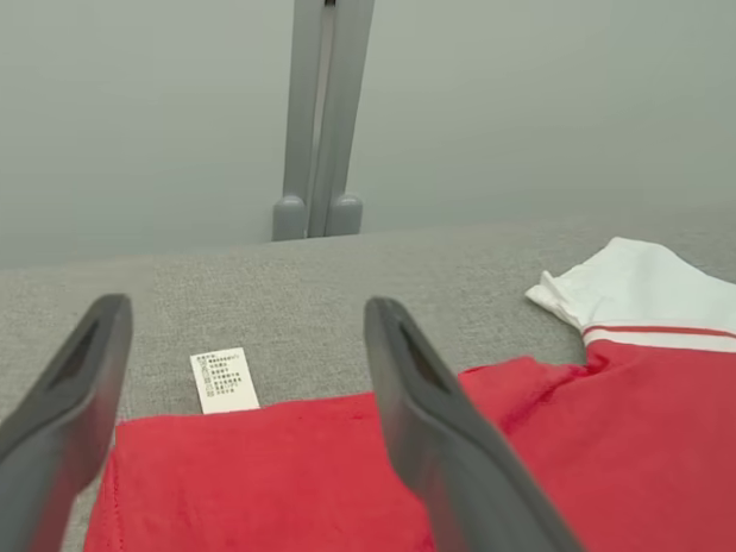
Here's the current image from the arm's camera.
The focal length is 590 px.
measured depth of the surface at 314,143 = 67 centimetres
the surface at 306,549 vs the surface at 379,271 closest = The surface at 306,549
the surface at 271,127 observed depth = 64 centimetres
camera range to the surface at 664,26 = 73 centimetres
camera-to-surface at 177,326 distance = 30 centimetres
Distance (the surface at 271,127, the surface at 177,326) = 39 centimetres
